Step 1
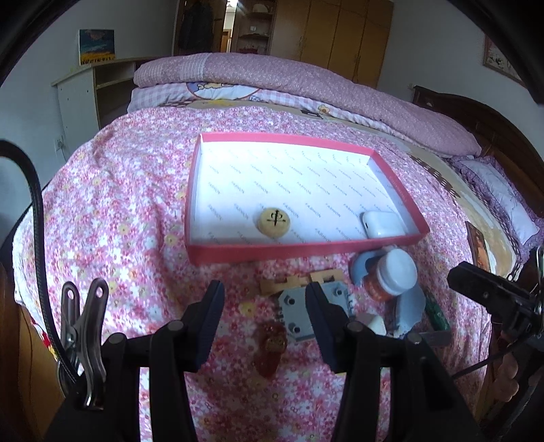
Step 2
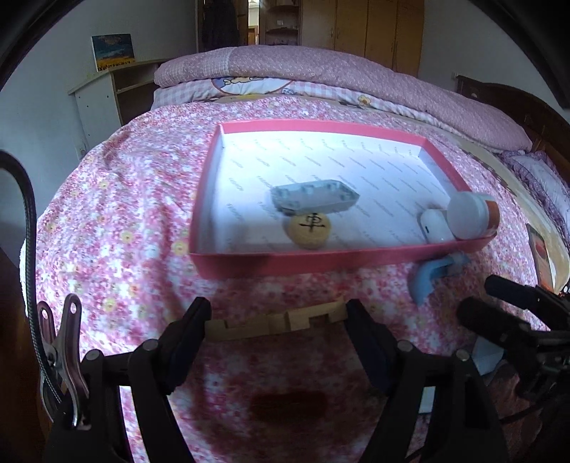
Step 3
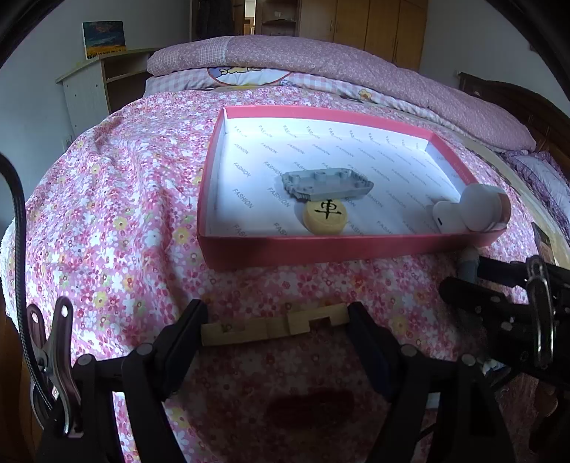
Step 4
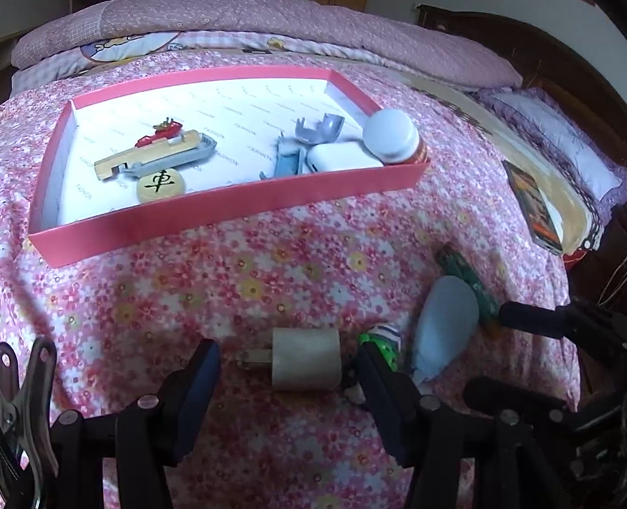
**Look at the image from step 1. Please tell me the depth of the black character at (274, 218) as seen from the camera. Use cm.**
19.8 cm

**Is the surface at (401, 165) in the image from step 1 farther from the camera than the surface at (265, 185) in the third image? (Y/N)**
Y

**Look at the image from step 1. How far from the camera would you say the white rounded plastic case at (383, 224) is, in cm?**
20.9 cm

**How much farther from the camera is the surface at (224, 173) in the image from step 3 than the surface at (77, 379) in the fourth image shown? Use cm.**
8.9 cm

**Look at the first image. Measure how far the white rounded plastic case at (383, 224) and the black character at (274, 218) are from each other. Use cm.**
12.6 cm

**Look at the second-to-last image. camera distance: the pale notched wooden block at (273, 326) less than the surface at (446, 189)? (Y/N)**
Y

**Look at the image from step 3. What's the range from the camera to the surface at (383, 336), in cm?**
8.0 cm

